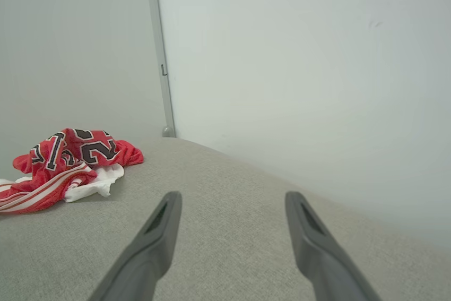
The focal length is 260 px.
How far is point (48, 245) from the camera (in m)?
0.323
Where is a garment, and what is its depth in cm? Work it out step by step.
Pixel: (75, 162)
Opposite edges: (48, 138), (61, 198)
Apparent size = sqrt((61 - 48)^2 + (198 - 138)^2) = 61 px
Real size ≈ 9.1 cm
Depth = focal length * real size / apparent size = 260 * 9.1 / 61 = 38.8 cm
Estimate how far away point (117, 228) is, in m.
0.344
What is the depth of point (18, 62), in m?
0.630
